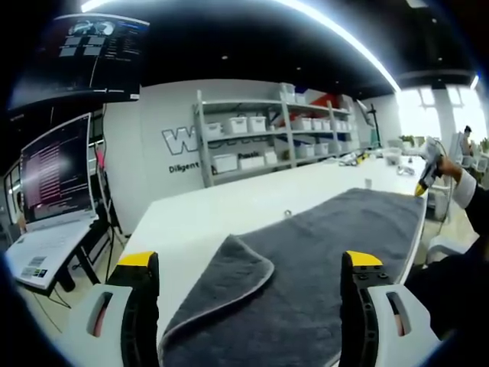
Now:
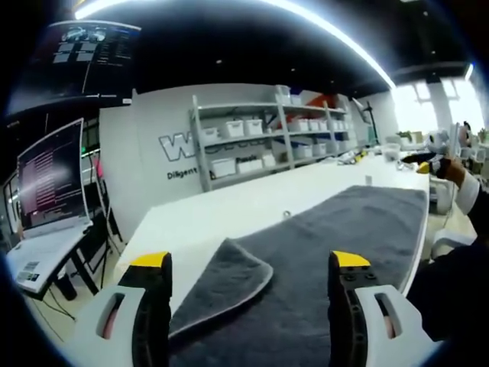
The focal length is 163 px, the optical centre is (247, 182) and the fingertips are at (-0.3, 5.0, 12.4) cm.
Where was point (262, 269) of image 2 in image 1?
[263, 265]
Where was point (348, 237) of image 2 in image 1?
[346, 238]
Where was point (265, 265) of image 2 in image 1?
[266, 262]
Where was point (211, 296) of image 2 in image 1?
[215, 289]
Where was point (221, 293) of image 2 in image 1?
[224, 286]
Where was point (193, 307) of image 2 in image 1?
[198, 300]
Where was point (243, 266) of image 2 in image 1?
[245, 262]
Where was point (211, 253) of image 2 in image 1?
[214, 248]
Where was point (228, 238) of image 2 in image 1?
[231, 235]
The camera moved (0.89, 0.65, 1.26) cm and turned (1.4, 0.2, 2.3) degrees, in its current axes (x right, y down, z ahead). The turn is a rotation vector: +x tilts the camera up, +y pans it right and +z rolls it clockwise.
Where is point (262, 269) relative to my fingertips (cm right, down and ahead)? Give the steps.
Match in image 1: (263, 265)
Lens distortion: too large to triangulate
Depth ≈ 22.3 cm
Right of the camera ≈ 2.3 cm
Down from the camera ≈ 13.3 cm
From the fingertips = (right, down, depth) - fingertips = (2.3, 13.3, 22.3) - (-0.3, 5.0, 12.4) = (2.6, 8.3, 9.9) cm
Is that point where the fingertips would close? no
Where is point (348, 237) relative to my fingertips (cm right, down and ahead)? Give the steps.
Match in image 1: (346, 238)
Lens distortion: too large to triangulate
Depth ≈ 25.9 cm
Right of the camera ≈ 19.5 cm
Down from the camera ≈ 10.6 cm
From the fingertips = (right, down, depth) - fingertips = (19.5, 10.6, 25.9) - (-0.3, 5.0, 12.4) = (19.8, 5.6, 13.5) cm
Is that point where the fingertips would close? no
